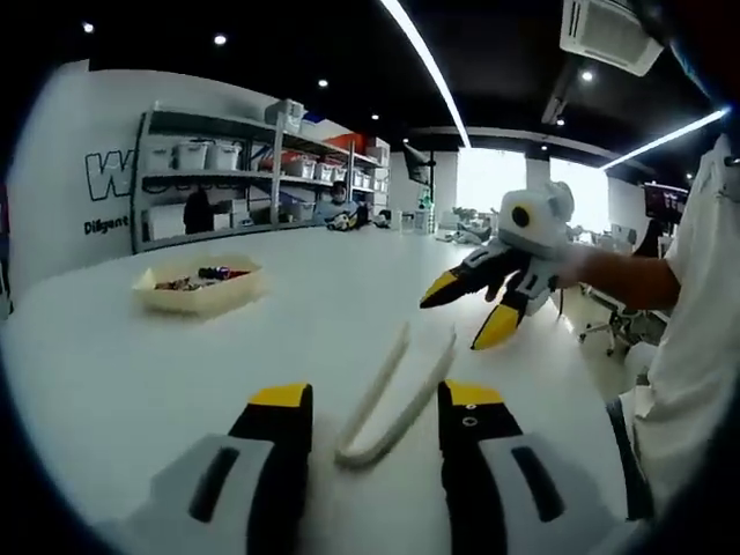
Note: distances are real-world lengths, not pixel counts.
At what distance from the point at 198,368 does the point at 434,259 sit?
0.57 m

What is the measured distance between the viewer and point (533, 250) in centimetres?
21.8

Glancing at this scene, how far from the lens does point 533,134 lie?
11.442 ft

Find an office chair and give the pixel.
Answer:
(614, 331)

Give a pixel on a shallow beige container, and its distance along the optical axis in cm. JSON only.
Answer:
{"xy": [199, 295], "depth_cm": 21.6}

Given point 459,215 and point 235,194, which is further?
point 459,215

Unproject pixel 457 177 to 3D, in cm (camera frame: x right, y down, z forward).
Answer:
(185.0, -226.1, 498.3)

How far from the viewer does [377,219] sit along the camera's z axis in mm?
1641

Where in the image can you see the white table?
(139, 382)

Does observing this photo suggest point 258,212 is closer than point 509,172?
Yes

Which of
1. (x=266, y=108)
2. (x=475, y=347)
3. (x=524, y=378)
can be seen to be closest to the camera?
(x=524, y=378)

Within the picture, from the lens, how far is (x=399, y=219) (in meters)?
1.42

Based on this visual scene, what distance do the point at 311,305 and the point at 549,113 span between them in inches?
187.01

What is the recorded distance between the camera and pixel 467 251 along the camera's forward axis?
810 millimetres

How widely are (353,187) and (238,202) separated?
1.91 m

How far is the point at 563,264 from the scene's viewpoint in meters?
0.22

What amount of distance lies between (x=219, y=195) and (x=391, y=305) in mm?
2829

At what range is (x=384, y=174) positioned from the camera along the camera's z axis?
467.9cm

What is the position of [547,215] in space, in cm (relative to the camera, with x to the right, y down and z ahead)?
(16.6, -6.0, 18.8)

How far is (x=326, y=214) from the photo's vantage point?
2440 mm
